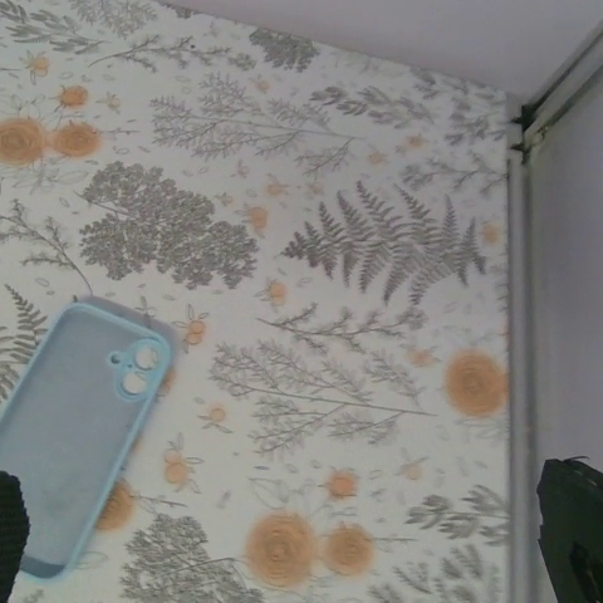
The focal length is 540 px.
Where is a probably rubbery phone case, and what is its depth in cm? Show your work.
Location: (79, 405)
Endpoints: (3, 411), (120, 466)
Apparent size = √((120 − 3)² + (466 − 411)²) = 129 px
Actual size ≈ 7.7 cm
Distance = focal length × actual size ÷ apparent size = 540 × 7.7 ÷ 129 = 32.2 cm
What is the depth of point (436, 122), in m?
0.449
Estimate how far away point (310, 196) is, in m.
0.403
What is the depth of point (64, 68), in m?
0.404
